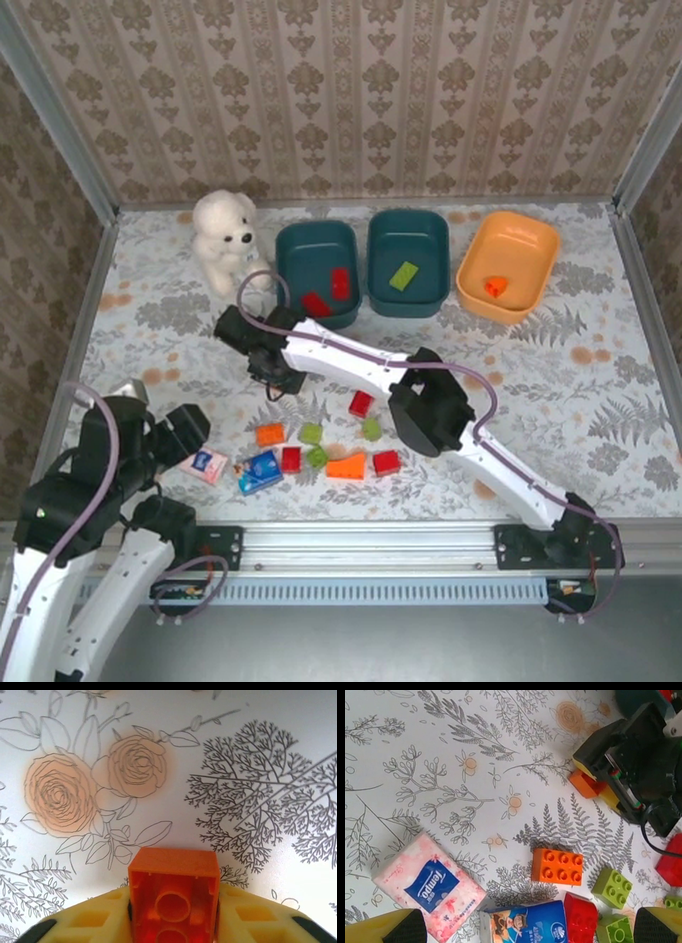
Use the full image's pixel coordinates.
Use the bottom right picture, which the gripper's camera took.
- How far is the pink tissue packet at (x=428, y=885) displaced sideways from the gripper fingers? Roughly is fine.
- left by 8 centimetres
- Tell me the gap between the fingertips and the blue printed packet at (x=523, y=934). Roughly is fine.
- around 17 centimetres
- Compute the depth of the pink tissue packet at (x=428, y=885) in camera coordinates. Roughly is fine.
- around 22 centimetres
